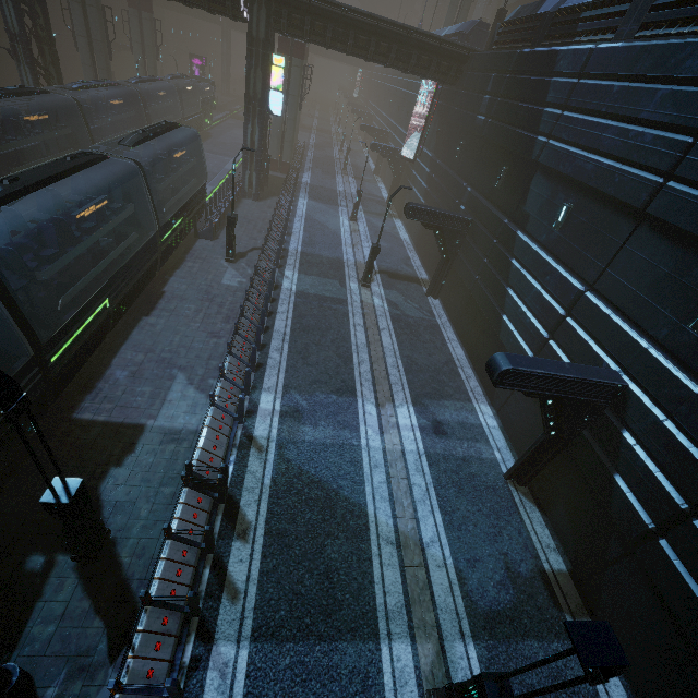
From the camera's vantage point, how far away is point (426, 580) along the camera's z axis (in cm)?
883

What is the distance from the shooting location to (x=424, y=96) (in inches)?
1115

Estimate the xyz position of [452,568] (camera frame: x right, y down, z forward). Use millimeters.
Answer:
(2722, 5805, 9219)

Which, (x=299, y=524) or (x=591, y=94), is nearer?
(x=299, y=524)

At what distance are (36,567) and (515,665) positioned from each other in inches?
419

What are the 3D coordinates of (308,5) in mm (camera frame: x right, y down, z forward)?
(-2327, -19518, 19859)

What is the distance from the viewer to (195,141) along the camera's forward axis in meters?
20.1

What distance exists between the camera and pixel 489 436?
13.3m

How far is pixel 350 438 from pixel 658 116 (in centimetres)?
1245

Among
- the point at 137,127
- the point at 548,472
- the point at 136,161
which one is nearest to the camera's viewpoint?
the point at 548,472

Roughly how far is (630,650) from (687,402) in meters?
5.95

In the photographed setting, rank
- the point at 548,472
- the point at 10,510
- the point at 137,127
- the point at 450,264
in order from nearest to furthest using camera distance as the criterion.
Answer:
the point at 10,510
the point at 548,472
the point at 450,264
the point at 137,127

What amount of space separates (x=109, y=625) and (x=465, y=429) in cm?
1143

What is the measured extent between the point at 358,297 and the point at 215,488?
1265 cm

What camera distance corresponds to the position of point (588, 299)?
413 inches

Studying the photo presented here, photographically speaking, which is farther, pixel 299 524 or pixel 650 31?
pixel 650 31

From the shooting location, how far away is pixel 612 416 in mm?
9266

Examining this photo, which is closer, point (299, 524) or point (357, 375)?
point (299, 524)

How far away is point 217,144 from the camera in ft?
138

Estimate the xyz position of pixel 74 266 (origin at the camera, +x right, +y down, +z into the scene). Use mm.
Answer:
(-10254, -3078, 13047)

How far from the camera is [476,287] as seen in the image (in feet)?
55.7

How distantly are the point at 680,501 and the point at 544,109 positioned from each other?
14229 mm

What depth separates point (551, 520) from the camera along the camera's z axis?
10891 mm
